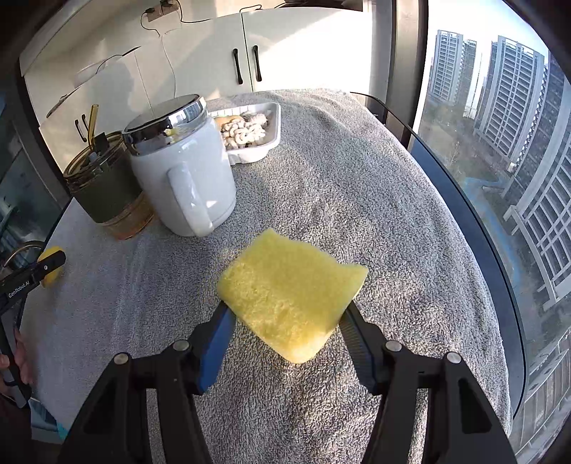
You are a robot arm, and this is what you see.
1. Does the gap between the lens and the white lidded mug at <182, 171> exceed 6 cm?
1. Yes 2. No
1
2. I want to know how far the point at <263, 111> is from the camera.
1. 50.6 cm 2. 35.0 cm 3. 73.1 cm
2
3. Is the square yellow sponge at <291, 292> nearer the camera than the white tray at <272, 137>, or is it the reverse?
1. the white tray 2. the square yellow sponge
2
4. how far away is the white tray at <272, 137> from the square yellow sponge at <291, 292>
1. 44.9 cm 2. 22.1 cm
2
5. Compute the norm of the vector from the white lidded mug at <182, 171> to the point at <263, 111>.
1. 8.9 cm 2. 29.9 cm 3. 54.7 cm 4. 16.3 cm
2
